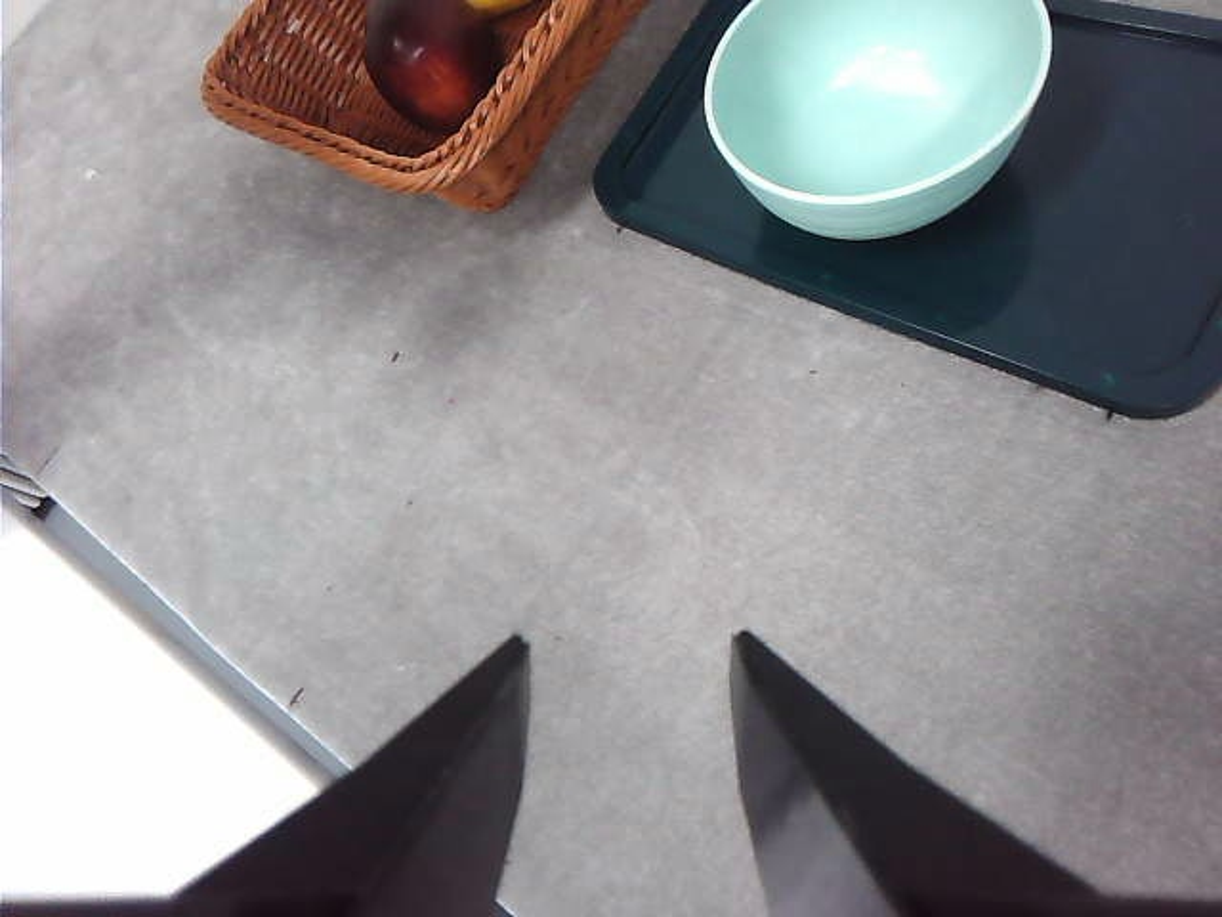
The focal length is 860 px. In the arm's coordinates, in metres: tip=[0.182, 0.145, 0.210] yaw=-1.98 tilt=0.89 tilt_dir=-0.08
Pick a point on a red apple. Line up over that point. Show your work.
Red apple: at (430, 48)
Going straight down, the gripper lands at: (836, 790)
Gap right in the image ≈ -0.143 m
Gap up in the image ≈ 0.320 m
Image right, in the arm's axes = (cos(yaw), sin(yaw)) = (cos(-1.98), sin(-1.98)) = (-0.398, -0.917)
Image up, in the arm's axes = (-sin(yaw), cos(yaw)) = (0.917, -0.398)
Move = gap right · image right + gap up · image up = -0.143 · (-0.398, -0.917) + 0.320 · (0.917, -0.398) = (0.350, 0.004) m
Target = tip + move = (0.182, 0.145) + (0.350, 0.004) = (0.532, 0.149) m
Length of the move = √(0.350² + 0.004²) = 0.350 m
Lined up already (within 0.02 m)? 0.350 ≥ 0.02, so no
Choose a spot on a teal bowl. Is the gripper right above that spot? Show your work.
Teal bowl: at (863, 115)
Going straight down, the gripper lands at: (836, 790)
Gap right in the image ≈ 0.041 m
Gap up in the image ≈ 0.266 m
Image right, in the arm's axes = (cos(yaw), sin(yaw)) = (cos(-1.98), sin(-1.98)) = (-0.398, -0.917)
Image up, in the arm's axes = (-sin(yaw), cos(yaw)) = (0.917, -0.398)
Move = gap right · image right + gap up · image up = 0.041 · (-0.398, -0.917) + 0.266 · (0.917, -0.398) = (0.228, -0.143) m
Target = tip + move = (0.182, 0.145) + (0.228, -0.143) = (0.410, 0.002) m
Length of the move = √(0.228² + (-0.143)²) = 0.269 m
Lined up (within 0.02 m)? 0.269 ≥ 0.02, so no
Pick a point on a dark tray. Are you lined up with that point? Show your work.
Dark tray: at (1075, 277)
Going straight down, the gripper lands at: (836, 790)
Gap right in the image ≈ 0.105 m
Gap up in the image ≈ 0.172 m
Image right, in the arm's axes = (cos(yaw), sin(yaw)) = (cos(-1.98), sin(-1.98)) = (-0.398, -0.917)
Image up, in the arm's axes = (-sin(yaw), cos(yaw)) = (0.917, -0.398)
Move = gap right · image right + gap up · image up = 0.105 · (-0.398, -0.917) + 0.172 · (0.917, -0.398) = (0.116, -0.165) m
Target = tip + move = (0.182, 0.145) + (0.116, -0.165) = (0.298, -0.020) m
Length of the move = √(0.116² + (-0.165)²) = 0.202 m
Lined up (within 0.02 m)? 0.202 ≥ 0.02, so no
